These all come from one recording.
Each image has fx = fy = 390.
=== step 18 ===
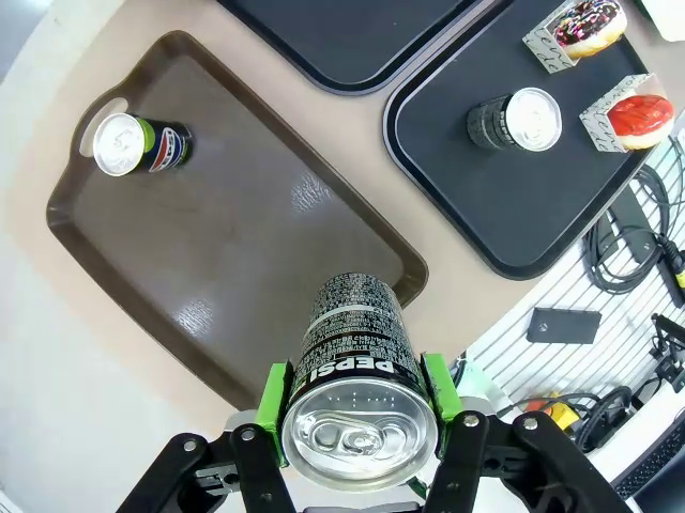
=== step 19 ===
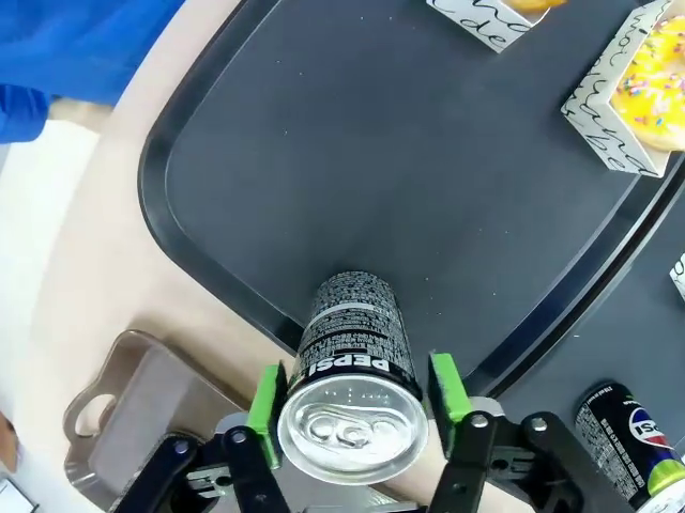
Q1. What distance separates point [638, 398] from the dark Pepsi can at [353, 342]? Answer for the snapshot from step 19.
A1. 27.8 centimeters

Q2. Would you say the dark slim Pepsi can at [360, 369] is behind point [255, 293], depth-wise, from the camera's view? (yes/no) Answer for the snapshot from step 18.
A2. No

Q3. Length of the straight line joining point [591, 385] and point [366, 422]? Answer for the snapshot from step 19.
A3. 22.5 centimeters

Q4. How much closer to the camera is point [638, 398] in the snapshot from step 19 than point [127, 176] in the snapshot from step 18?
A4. 14.7 centimeters

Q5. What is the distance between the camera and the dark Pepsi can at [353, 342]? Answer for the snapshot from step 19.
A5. 12.6 centimeters

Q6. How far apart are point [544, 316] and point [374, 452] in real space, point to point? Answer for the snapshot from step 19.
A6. 16.8 centimeters

